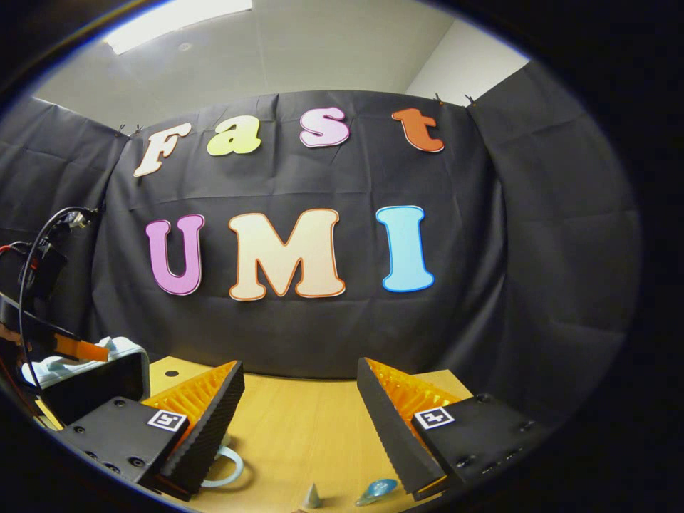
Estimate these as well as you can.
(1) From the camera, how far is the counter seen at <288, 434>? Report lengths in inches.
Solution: 15.3 in
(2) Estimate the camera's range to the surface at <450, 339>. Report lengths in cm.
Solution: 74.9 cm
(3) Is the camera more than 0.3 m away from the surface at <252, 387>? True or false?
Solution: true
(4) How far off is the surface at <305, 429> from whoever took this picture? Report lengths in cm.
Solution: 41.8 cm
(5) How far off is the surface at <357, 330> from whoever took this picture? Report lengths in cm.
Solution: 70.1 cm
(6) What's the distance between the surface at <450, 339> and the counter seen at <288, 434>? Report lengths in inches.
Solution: 25.8 in
